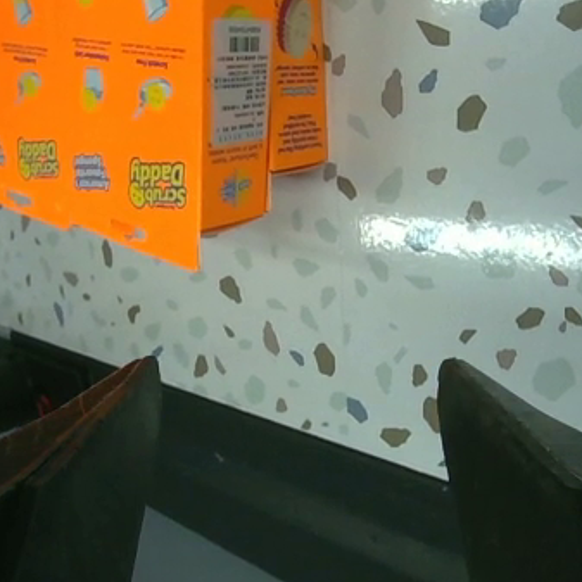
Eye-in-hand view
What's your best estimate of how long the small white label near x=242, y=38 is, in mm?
48 mm
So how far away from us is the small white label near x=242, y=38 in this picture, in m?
0.271 m
